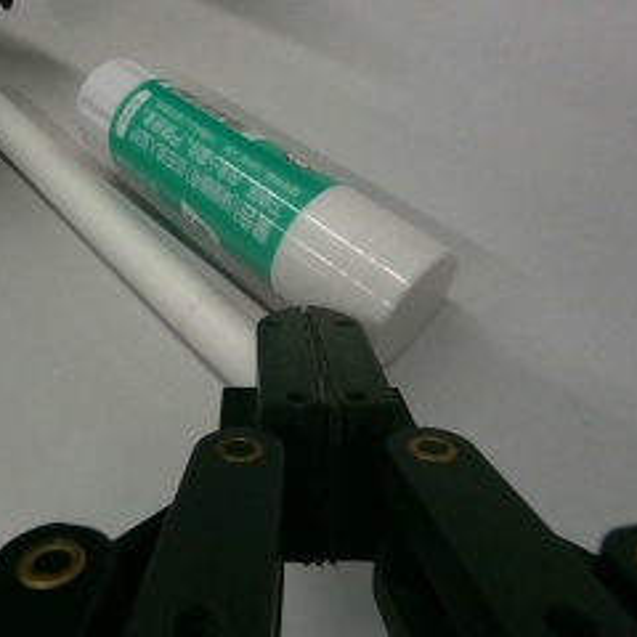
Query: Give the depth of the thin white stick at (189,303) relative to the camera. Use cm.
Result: Maybe 12.3 centimetres.
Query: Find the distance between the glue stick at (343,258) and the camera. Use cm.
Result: That's 10.3 centimetres.
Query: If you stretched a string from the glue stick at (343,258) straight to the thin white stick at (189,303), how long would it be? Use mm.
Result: My estimate is 37 millimetres.
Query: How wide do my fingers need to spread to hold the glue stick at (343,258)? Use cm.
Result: Probably around 2.3 centimetres.
